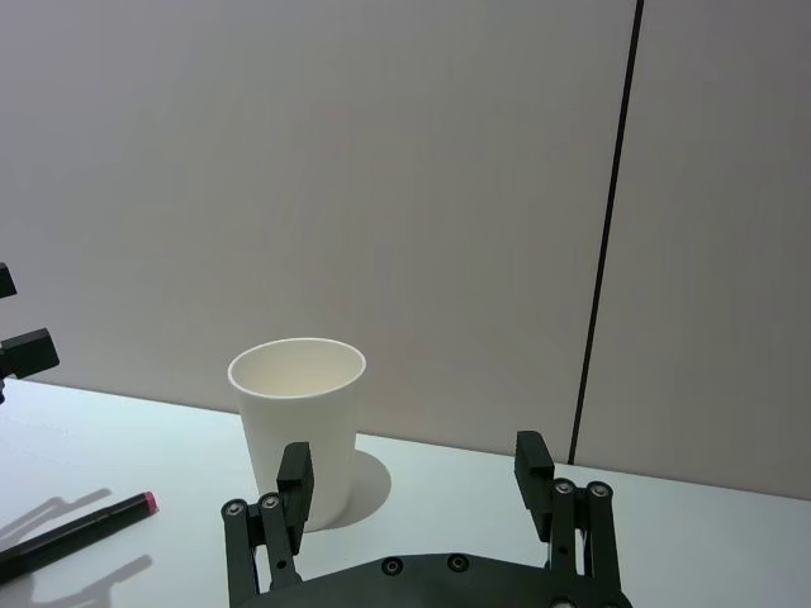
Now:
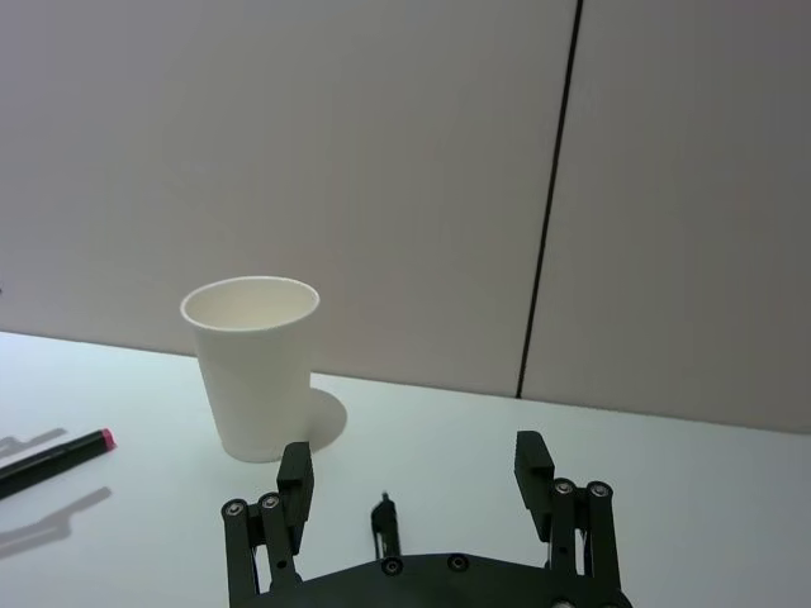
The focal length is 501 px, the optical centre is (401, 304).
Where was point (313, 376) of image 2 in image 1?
[358, 438]
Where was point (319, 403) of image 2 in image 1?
[364, 467]
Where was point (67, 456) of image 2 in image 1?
[111, 521]
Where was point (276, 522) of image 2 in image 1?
on the gripper
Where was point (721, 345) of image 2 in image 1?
[798, 411]
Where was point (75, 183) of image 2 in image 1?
[131, 245]
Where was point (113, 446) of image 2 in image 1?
[155, 510]
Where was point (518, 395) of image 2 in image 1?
[570, 461]
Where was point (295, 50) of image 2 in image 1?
[344, 117]
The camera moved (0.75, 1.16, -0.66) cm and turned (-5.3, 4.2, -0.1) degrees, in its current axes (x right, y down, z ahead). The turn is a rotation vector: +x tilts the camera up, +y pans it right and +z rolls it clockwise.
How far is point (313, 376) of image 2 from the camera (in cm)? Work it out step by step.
In image 1: (358, 438)
Lens distortion: small
With the camera's turn undone = (358, 438) rotated by (5.3, -4.2, 0.1) degrees = (322, 390)
Disparity in y = 390 - 376 = 14 px
Pixels from centre = 390 - 304 = 86 px
Depth = (focal length * move down - pixels from centre * move ahead) / disparity = (501 * 1.16 - 86 * (-0.66)) / 14 = (581.16 - (-56.76)) / 14 = 637.92 / 14 = 45.6 cm
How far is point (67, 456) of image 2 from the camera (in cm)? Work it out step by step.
In image 1: (111, 521)
Lens distortion: small
With the camera's turn undone = (111, 521) rotated by (5.3, -4.2, 0.1) degrees = (71, 476)
Disparity in y = 476 - 456 = 20 px
Pixels from centre = 476 - 304 = 172 px
Depth = (focal length * move down - pixels from centre * move ahead) / disparity = (501 * 1.16 - 172 * (-0.66)) / 20 = (581.16 - (-113.52)) / 20 = 694.68 / 20 = 34.7 cm
